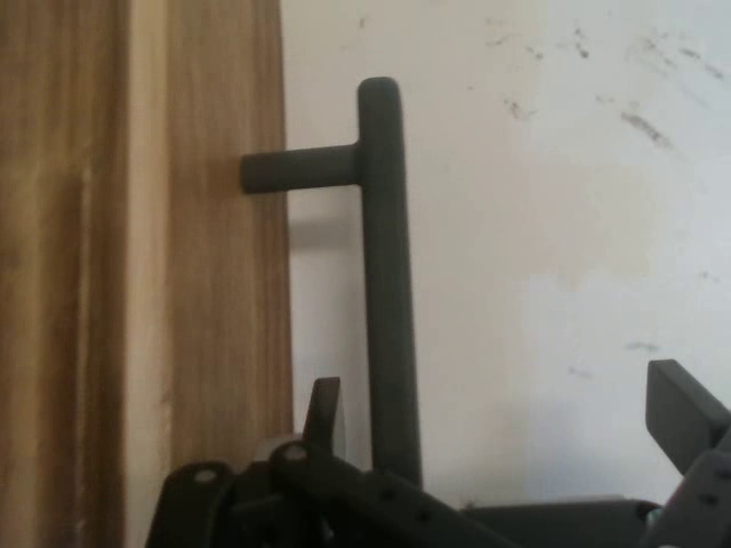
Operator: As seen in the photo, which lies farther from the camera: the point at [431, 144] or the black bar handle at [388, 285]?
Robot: The point at [431, 144]
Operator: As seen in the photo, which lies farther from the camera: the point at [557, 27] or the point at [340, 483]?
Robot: The point at [557, 27]
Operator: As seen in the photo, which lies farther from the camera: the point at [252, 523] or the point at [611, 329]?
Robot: The point at [611, 329]
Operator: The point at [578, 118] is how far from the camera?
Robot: 29 centimeters
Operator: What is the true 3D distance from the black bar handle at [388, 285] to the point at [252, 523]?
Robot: 11 centimeters
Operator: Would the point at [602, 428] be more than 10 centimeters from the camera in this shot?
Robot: Yep
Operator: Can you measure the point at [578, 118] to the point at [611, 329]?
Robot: 9 centimeters
